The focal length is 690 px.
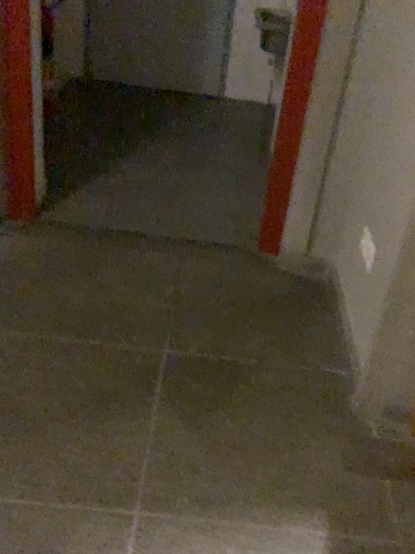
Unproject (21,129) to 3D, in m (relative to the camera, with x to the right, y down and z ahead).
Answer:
(-0.74, -0.59, 2.77)

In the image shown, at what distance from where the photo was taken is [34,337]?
7.46 feet

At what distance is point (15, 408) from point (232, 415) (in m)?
0.63

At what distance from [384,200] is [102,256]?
1.15 metres

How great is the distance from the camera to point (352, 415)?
2102 millimetres

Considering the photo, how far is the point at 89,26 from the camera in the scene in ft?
15.6

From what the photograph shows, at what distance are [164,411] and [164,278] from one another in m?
0.78

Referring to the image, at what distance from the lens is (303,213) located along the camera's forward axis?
109 inches

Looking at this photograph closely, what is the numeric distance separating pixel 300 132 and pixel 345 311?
0.69 metres

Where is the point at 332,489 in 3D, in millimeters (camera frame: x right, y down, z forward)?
(340, 576, 1839)

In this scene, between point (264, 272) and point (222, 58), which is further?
point (222, 58)

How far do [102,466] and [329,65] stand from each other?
1597 millimetres

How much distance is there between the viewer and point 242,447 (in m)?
1.94

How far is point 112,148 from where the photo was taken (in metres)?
3.80

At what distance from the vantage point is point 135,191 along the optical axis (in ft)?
11.0

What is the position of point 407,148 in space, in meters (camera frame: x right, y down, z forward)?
(0.58, -0.37, 2.00)

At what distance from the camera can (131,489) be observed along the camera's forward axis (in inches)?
69.2

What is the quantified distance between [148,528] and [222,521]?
0.62 feet

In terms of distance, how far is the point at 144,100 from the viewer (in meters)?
4.62
